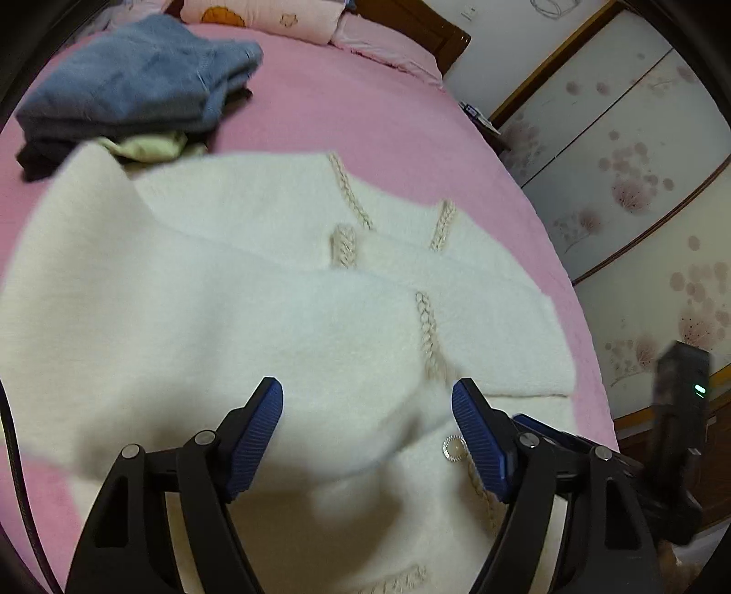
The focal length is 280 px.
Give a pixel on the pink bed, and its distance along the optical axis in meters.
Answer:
(365,100), 0.504 meters

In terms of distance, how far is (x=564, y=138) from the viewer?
1.117m

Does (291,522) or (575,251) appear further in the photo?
(575,251)

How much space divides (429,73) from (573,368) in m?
1.391

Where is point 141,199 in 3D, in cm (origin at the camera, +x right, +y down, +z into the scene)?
(-17.5, -8.7, 15.6)

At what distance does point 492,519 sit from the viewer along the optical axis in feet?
0.540

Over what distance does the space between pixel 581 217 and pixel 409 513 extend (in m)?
1.558

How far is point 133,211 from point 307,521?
0.792ft

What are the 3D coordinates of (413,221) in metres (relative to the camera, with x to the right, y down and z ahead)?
(0.058, -0.104, 0.319)

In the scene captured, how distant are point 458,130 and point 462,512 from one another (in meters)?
0.971

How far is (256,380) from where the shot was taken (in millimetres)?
149

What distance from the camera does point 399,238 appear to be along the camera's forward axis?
0.288 metres

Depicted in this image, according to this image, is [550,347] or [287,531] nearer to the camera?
[287,531]

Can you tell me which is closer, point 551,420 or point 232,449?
point 232,449

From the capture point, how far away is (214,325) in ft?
0.491

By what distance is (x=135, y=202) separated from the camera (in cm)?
15.2

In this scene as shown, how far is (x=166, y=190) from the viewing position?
170mm

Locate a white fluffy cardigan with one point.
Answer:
(228, 297)

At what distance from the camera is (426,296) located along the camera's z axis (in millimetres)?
255
